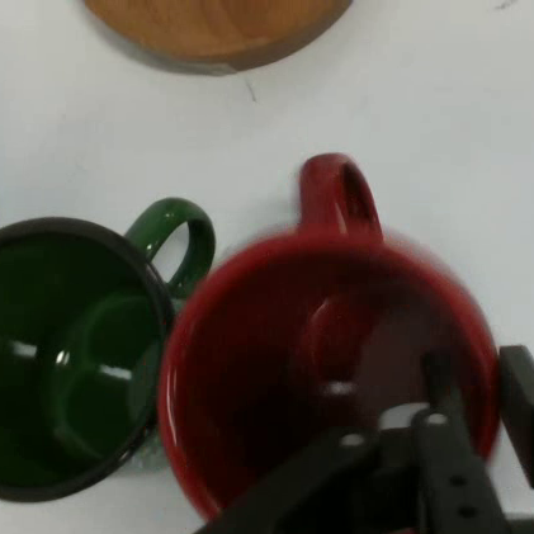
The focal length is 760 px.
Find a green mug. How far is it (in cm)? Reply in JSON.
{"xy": [46, 355], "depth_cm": 29.9}
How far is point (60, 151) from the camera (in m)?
0.343
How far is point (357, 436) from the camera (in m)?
0.145
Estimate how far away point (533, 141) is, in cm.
31.4
